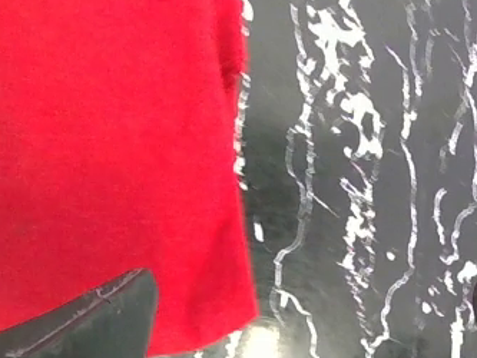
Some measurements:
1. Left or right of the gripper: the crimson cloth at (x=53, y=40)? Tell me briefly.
Left, I think.
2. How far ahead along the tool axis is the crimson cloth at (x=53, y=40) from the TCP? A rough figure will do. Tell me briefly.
135 millimeters along the approach axis.
